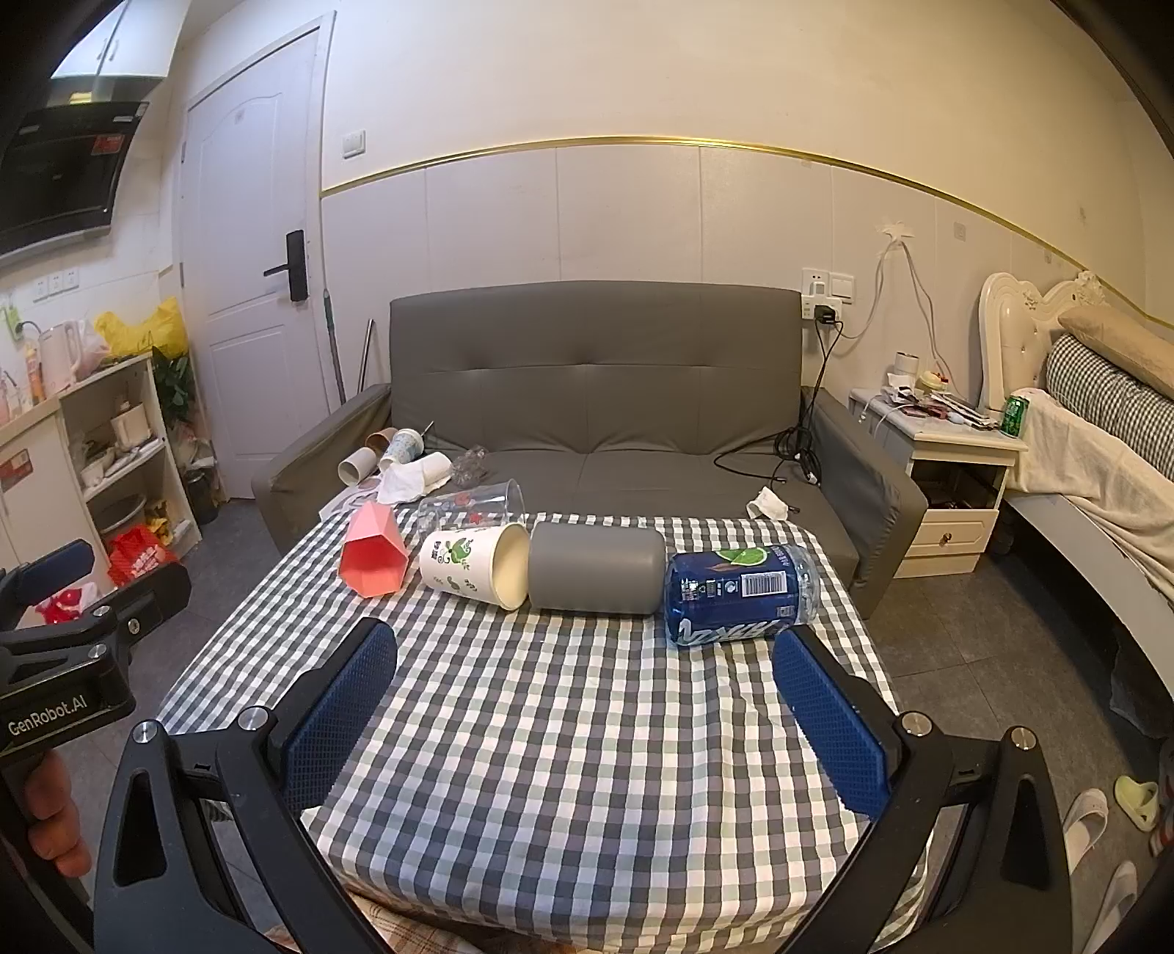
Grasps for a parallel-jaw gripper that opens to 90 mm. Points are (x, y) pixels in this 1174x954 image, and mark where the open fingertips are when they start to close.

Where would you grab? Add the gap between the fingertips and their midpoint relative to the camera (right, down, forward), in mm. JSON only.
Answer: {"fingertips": [[338, 554], [418, 535]], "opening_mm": 86, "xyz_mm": [-203, 50, 408]}

